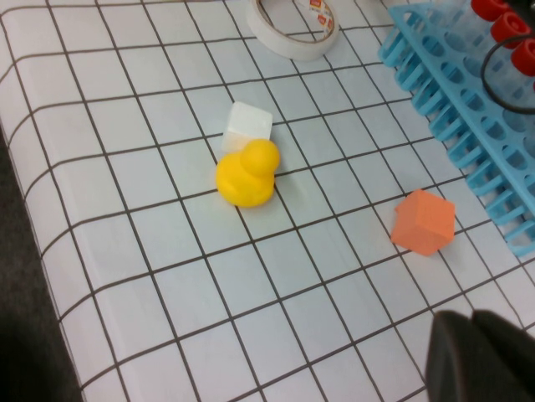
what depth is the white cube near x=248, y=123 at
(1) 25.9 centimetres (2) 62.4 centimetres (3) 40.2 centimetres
(3)
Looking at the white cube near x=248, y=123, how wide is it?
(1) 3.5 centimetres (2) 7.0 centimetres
(1)
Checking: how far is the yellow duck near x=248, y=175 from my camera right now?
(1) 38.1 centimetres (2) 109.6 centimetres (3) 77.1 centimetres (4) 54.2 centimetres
(1)
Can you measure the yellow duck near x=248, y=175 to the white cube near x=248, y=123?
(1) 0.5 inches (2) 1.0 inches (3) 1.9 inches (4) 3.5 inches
(3)
